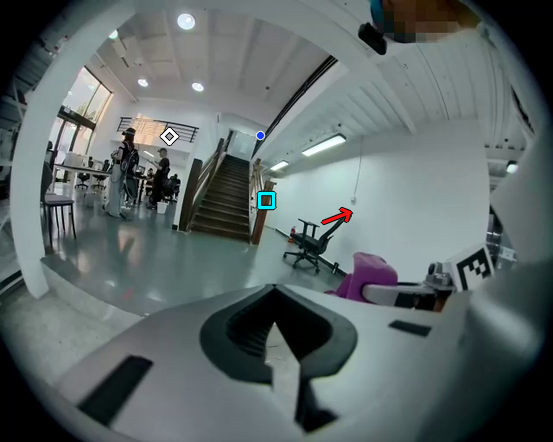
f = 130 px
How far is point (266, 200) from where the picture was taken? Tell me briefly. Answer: About 8.1 ft from the camera.
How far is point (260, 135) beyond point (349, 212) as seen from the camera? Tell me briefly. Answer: 14.8 ft behind.
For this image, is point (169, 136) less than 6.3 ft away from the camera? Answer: no
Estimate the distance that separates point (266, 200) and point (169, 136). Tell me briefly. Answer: Best guess: 19.1 ft.
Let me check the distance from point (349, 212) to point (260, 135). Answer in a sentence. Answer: They're about 21.8 ft apart.
